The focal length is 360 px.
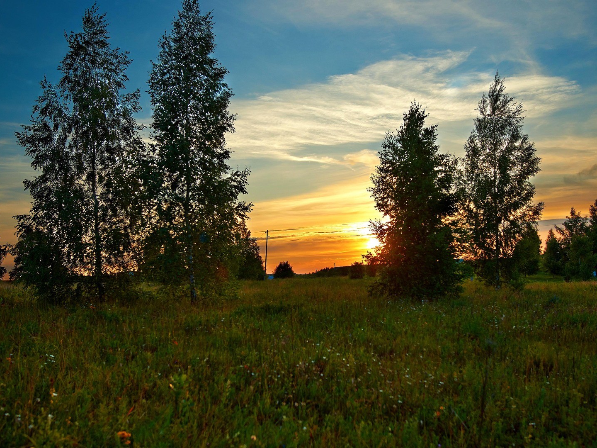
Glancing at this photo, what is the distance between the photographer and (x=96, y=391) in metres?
4.70

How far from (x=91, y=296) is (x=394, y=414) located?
1276 cm

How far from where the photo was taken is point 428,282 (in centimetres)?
1454

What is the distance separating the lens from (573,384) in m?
5.06

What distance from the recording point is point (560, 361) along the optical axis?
603cm

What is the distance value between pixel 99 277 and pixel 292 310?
25.3ft

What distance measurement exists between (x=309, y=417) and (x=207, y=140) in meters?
12.4

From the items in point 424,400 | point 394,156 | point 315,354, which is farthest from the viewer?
point 394,156

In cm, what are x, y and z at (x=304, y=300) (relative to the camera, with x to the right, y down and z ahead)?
(23, 303, 1408)

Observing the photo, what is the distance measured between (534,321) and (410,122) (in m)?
10.3

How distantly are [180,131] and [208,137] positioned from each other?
1130 millimetres

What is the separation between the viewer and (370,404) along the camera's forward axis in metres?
4.84

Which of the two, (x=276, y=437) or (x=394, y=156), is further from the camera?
(x=394, y=156)

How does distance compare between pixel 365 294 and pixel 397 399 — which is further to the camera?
pixel 365 294

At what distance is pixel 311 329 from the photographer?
861 cm

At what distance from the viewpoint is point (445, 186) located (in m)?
15.4

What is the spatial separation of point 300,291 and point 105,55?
1432 centimetres

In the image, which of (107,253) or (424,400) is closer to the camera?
(424,400)

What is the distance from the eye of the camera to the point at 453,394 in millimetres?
5033

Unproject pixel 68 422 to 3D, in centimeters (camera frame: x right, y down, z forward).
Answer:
(-235, 202, 369)

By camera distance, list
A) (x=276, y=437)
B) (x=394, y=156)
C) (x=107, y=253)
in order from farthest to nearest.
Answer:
(x=394, y=156), (x=107, y=253), (x=276, y=437)

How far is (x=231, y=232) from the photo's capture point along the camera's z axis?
1452 cm

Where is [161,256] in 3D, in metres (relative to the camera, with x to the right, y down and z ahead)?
(-5.15, 1.22, 13.50)
